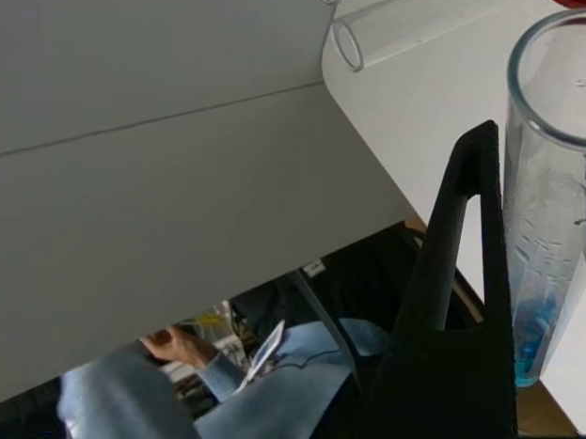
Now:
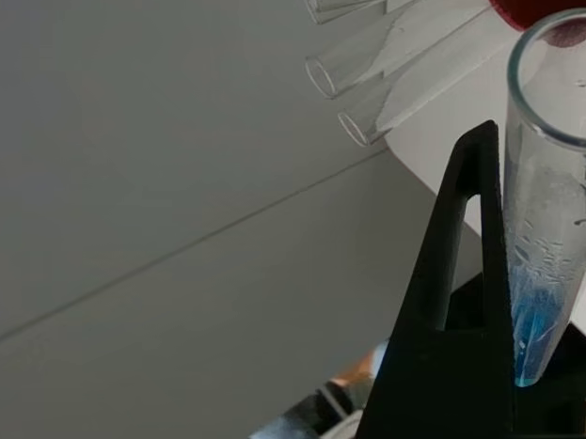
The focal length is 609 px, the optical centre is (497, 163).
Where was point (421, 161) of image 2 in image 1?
[361, 102]
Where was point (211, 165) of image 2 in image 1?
[124, 52]
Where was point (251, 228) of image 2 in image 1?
[154, 133]
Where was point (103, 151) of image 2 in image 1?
out of view
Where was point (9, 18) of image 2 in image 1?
out of view
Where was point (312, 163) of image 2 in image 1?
[240, 77]
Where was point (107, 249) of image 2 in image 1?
out of view
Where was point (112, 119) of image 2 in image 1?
out of view
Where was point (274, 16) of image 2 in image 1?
out of view
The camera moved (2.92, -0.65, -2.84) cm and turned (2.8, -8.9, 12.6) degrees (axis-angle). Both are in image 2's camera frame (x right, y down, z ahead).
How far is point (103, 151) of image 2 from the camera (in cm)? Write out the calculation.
In image 1: out of view, so can't triangulate
Depth by eye ~ 40.4 cm
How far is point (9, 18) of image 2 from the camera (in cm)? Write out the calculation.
In image 1: out of view, so can't triangulate
Depth by eye ~ 31.7 cm
